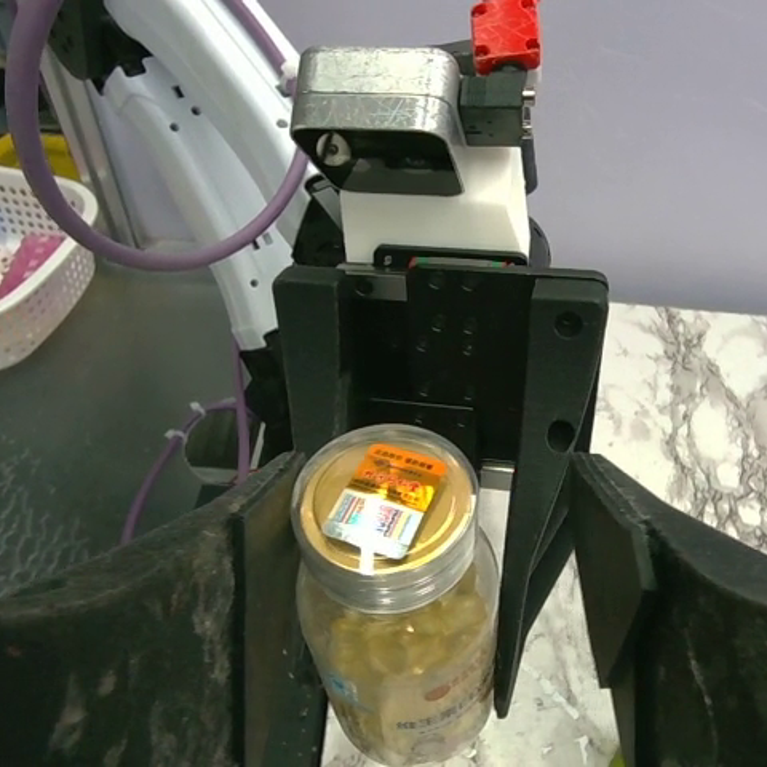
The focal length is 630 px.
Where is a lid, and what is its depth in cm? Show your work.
Position in the image: (387, 496)
Edge pixels: (385, 425), (385, 612)
Size in pixels = 612 − 425 = 187 px
Physical size ≈ 4.1 cm
Depth = focal length × physical size / size in pixels = 630 × 4.1 / 187 = 13.8 cm
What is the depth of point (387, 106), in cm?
15.4
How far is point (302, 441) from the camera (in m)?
0.20
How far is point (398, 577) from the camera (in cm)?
12.0
